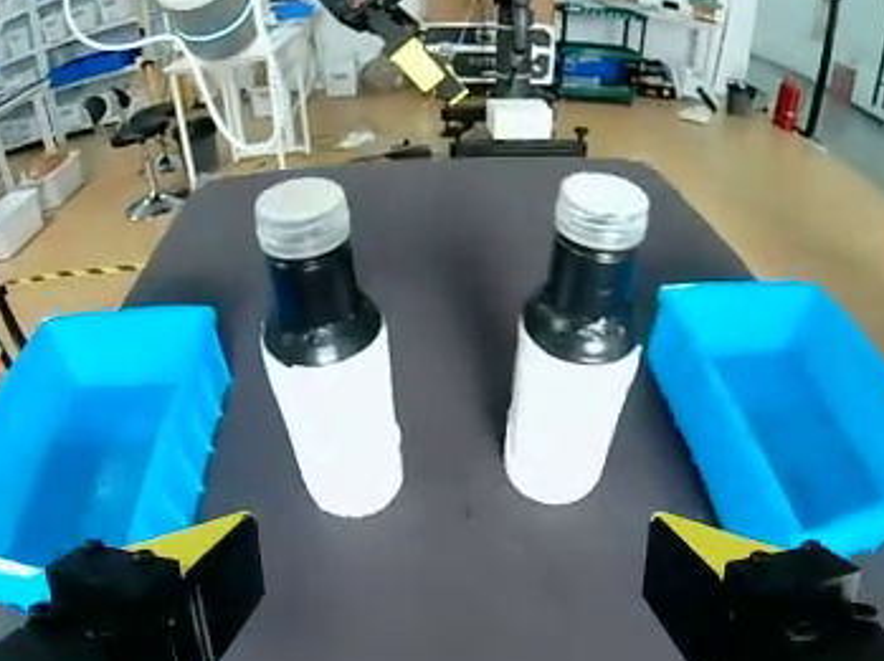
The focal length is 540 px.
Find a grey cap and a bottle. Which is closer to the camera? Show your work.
Grey cap: pixel (300, 214), depth ~ 20.0 cm
Bottle: pixel (576, 333), depth ~ 25.0 cm
Comparison: 20.0 < 25.0
Closer: grey cap
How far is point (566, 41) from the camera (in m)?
3.487
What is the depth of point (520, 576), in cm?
28.9
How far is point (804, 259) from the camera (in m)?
2.059
